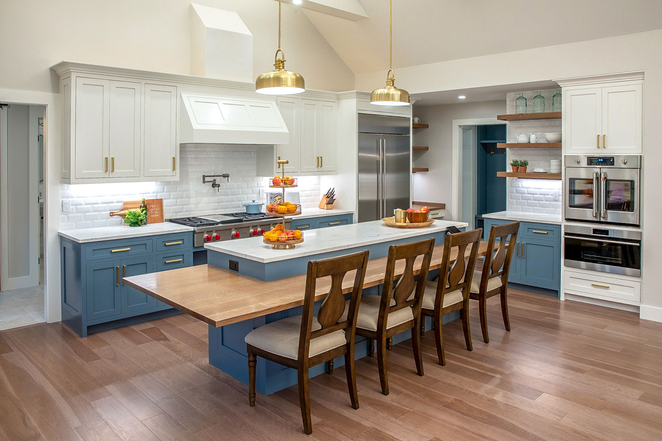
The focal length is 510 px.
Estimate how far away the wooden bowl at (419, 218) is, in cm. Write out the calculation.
Opposite edges: (406, 217), (428, 217)
Real size: about 21.2 cm
Size in pixels = 428 - 406 = 22 px
Depth = focal length * real size / size in pixels = 510 * 21.2 / 22 = 491.5 cm
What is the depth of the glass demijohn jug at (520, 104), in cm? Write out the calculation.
Opposite edges: (521, 93), (521, 113)
Real size: about 28.4 cm
Size in pixels = 113 - 93 = 20 px
Depth = focal length * real size / size in pixels = 510 * 28.4 / 20 = 724.2 cm
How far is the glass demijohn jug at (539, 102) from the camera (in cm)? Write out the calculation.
Opposite edges: (539, 91), (539, 112)
Real size: about 28.3 cm
Size in pixels = 112 - 91 = 21 px
Depth = focal length * real size / size in pixels = 510 * 28.3 / 21 = 687.3 cm
